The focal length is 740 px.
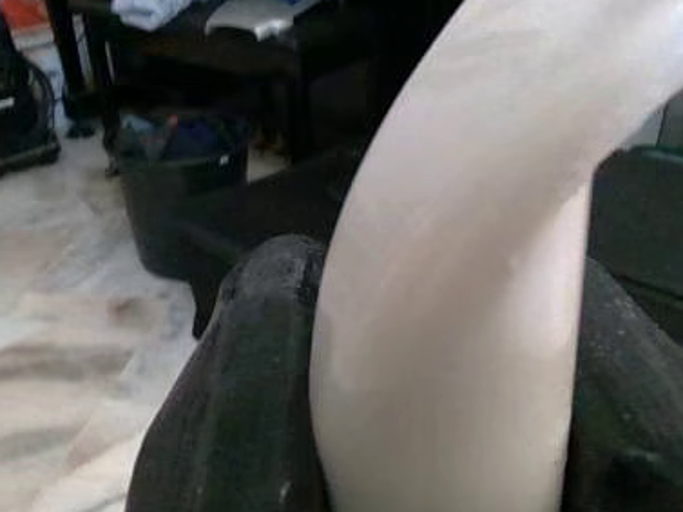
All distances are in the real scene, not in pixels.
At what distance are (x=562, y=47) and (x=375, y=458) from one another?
0.145ft

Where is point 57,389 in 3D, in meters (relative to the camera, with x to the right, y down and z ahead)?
(-0.417, 0.196, 1.062)

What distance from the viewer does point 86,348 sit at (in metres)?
1.14

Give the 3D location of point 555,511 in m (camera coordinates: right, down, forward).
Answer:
(0.018, 0.022, 0.062)

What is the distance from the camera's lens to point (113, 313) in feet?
3.99

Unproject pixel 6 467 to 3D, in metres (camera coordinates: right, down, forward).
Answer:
(-0.436, 0.276, 0.942)

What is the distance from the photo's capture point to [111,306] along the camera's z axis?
1232mm

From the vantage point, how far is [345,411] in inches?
2.34

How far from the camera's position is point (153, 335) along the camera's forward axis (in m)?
1.17

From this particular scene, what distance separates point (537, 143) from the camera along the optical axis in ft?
0.24

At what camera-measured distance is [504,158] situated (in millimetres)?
73

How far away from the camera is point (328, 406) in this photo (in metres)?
0.06

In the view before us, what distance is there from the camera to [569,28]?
0.07 metres
